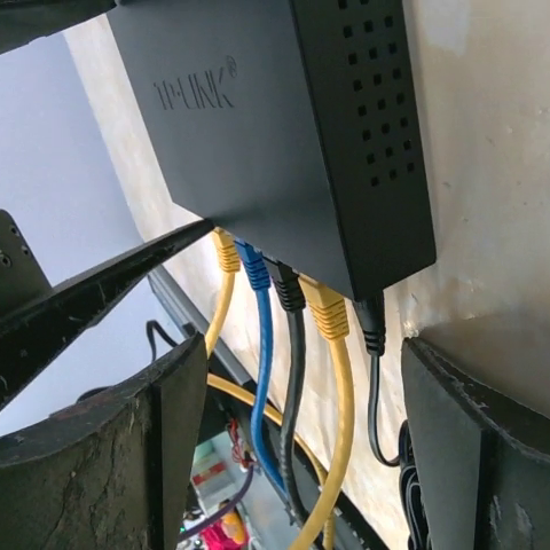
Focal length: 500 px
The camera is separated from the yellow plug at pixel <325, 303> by sixteen centimetres.
